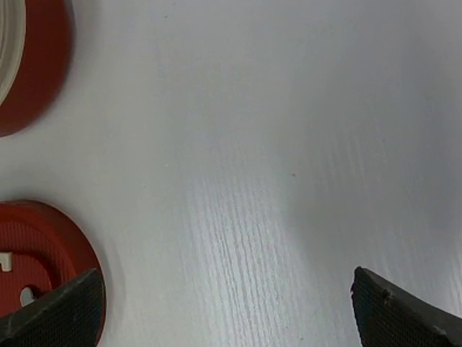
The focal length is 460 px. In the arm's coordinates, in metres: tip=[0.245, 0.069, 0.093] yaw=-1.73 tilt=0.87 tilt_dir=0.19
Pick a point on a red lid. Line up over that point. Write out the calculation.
Red lid: at (9, 273)
Spot straight below the gripper: (289, 246)
Error right in the image ≈ -0.166 m
Error up in the image ≈ -0.023 m
Image right, in the arm's axes = (cos(yaw), sin(yaw)) = (cos(-1.73), sin(-1.73)) = (-0.159, -0.987)
Image up, in the arm's axes = (-sin(yaw), cos(yaw)) = (0.987, -0.159)
Move = error right · image right + error up · image up = -0.166 · (-0.159, -0.987) + (-0.023) · (0.987, -0.159) = (0.004, 0.167) m
Target = tip + move = (0.245, 0.069) + (0.004, 0.167) = (0.249, 0.236) m
Distance to move = √(0.004² + 0.167²) = 0.167 m
Lined up to begin with (within 0.02 m)? 0.167 ≥ 0.02, so no
